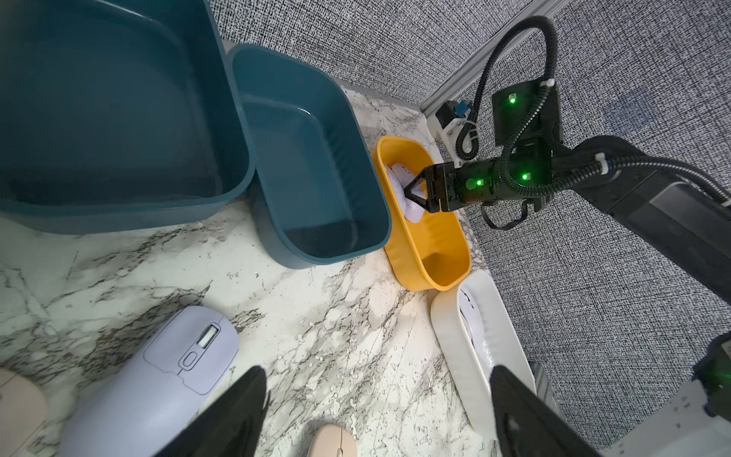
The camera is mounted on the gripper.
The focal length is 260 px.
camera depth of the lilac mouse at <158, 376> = 16.6cm.
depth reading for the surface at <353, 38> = 44.5cm.
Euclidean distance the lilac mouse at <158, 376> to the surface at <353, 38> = 50.3cm.
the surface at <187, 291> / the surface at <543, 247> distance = 69.8cm.
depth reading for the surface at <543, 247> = 61.9cm.
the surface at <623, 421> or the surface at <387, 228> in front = The surface at <387, 228>.
